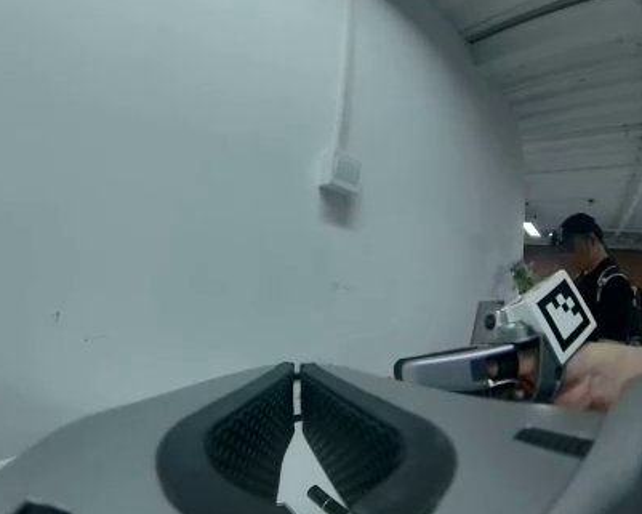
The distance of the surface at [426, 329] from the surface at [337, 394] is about 0.89 m.
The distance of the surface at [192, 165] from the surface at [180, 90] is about 0.15 m.
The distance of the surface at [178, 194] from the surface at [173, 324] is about 0.24 m.
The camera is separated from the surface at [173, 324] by 0.38 m.
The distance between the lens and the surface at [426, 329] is 0.86 m.
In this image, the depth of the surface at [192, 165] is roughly 0.38 m.
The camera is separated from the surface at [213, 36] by 0.37 m.
